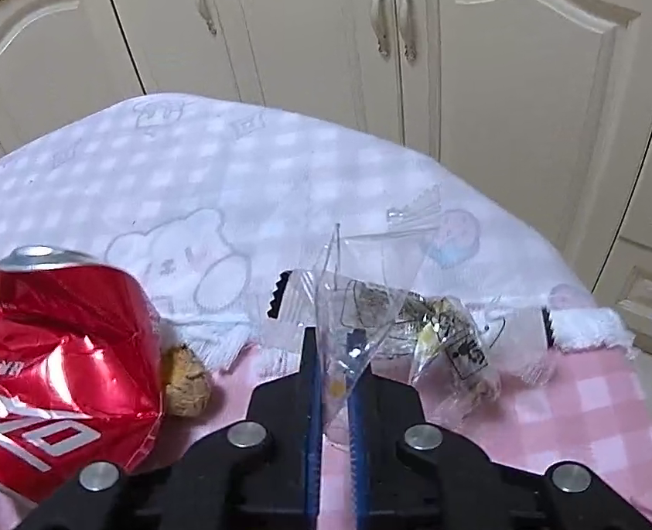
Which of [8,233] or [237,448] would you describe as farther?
[8,233]

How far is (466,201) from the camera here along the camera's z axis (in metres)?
0.217

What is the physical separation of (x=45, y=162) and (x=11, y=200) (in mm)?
41

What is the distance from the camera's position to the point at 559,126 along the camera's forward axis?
62.1 centimetres

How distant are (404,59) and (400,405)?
70.8 cm

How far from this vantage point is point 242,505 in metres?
0.071

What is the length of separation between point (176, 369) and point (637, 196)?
27.74 inches

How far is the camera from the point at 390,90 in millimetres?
762

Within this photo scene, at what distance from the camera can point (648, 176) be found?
576 millimetres

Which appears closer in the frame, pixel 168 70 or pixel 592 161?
pixel 592 161

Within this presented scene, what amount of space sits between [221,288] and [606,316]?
0.532ft

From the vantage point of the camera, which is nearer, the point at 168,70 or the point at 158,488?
the point at 158,488

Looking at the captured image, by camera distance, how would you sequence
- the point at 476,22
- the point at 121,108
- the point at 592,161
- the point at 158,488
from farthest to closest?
the point at 592,161
the point at 476,22
the point at 121,108
the point at 158,488

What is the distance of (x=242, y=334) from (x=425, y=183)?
115 mm

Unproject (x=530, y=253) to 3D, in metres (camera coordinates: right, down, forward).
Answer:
(0.088, -0.004, 0.193)

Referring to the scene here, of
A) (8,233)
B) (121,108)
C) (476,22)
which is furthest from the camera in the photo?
(476,22)

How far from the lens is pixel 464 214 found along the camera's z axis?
0.212 meters

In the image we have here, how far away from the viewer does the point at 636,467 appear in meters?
0.128

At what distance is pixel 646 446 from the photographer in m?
0.132

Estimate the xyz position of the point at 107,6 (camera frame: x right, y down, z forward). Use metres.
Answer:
(-0.570, -0.649, 1.003)

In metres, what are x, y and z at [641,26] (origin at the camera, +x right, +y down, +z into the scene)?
(0.389, -0.284, 0.438)

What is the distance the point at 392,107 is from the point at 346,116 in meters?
0.111

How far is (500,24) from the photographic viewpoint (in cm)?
56.0
